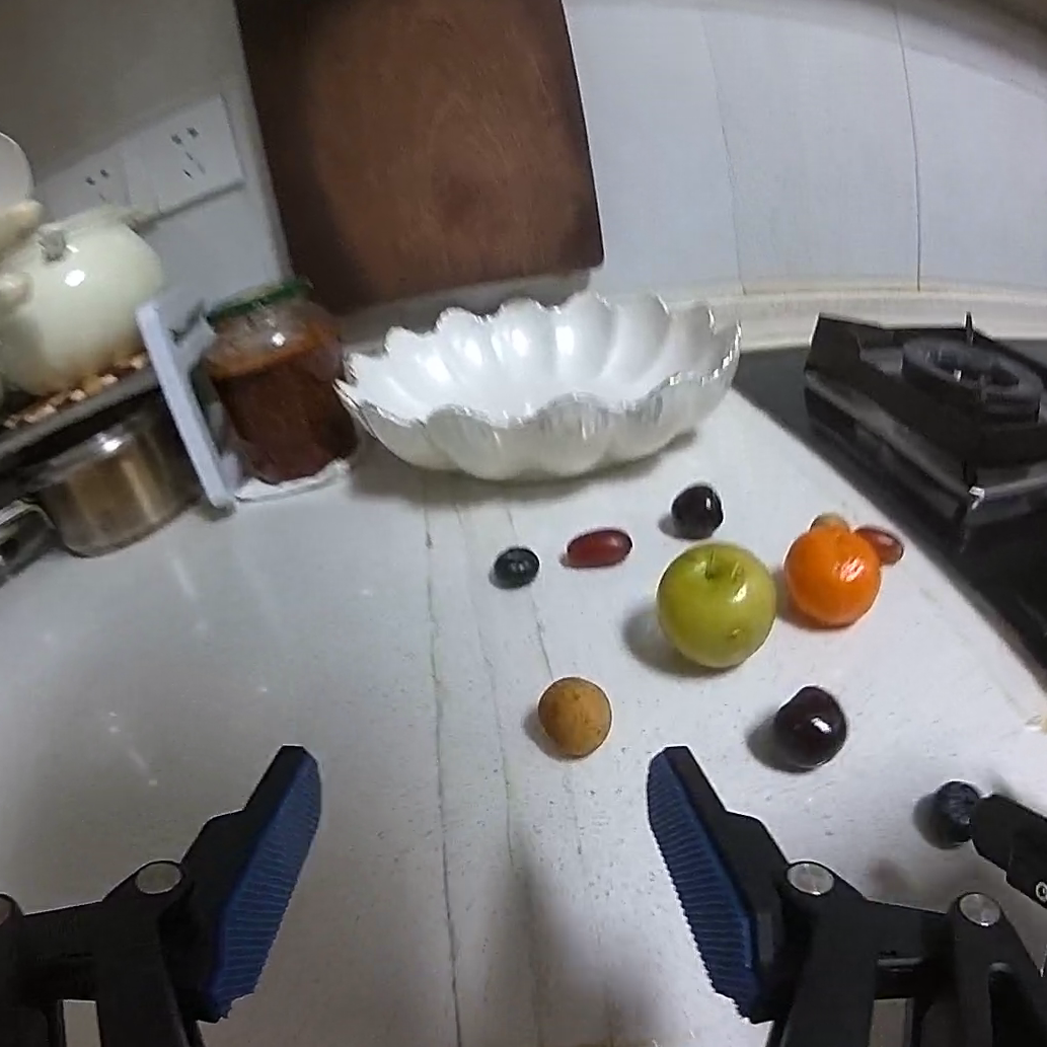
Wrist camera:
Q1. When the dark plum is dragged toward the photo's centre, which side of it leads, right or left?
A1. left

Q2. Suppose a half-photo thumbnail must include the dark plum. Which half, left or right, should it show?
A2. right

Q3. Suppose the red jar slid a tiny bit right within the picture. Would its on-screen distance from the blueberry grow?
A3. no

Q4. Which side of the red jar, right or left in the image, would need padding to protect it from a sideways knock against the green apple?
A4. right

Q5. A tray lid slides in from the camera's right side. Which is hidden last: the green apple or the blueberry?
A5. the green apple

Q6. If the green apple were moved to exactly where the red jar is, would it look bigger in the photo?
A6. no

